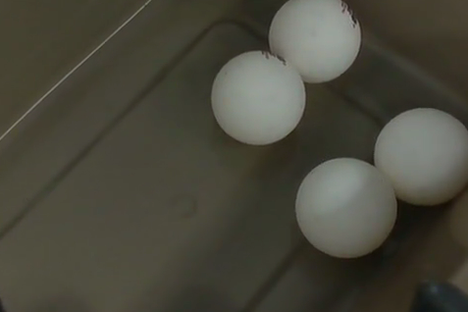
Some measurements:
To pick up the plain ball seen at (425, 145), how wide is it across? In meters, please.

Approx. 0.038 m.

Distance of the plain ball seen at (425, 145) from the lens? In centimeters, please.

Approx. 36.9 cm.

